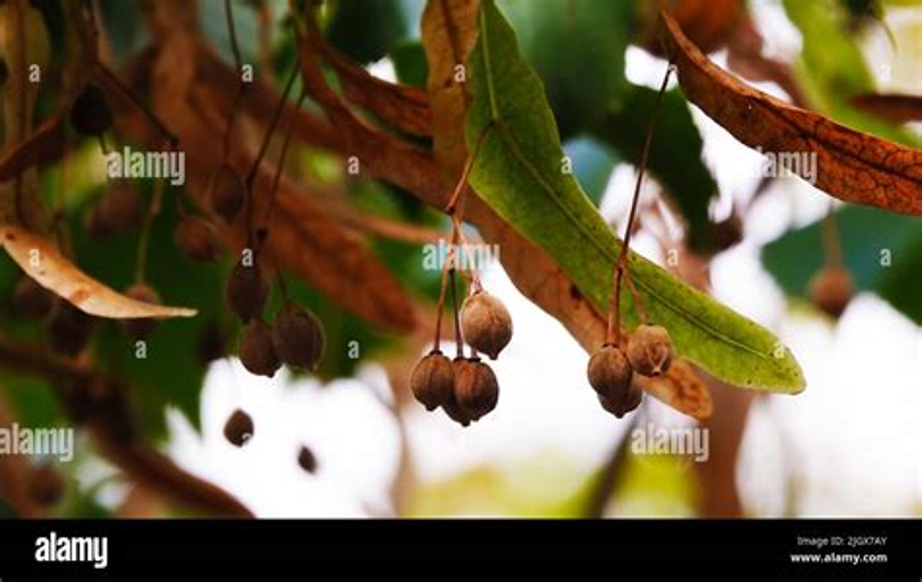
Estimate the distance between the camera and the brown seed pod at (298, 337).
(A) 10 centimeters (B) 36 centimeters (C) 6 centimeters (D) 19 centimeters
(B) 36 centimeters

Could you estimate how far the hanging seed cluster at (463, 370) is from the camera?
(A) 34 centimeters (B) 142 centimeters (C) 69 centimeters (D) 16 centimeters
(A) 34 centimeters

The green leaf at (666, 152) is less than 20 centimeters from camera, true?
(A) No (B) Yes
(A) No

